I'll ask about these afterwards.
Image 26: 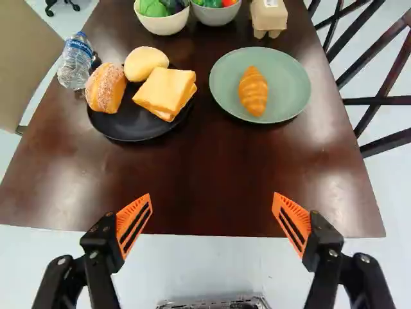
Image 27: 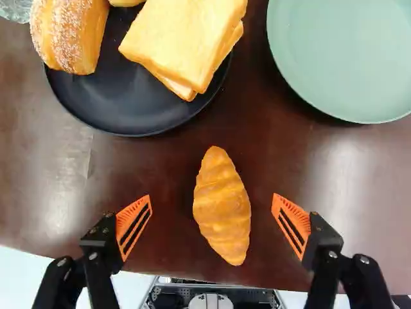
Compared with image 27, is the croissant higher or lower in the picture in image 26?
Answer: Higher
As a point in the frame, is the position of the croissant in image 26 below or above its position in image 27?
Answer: Above
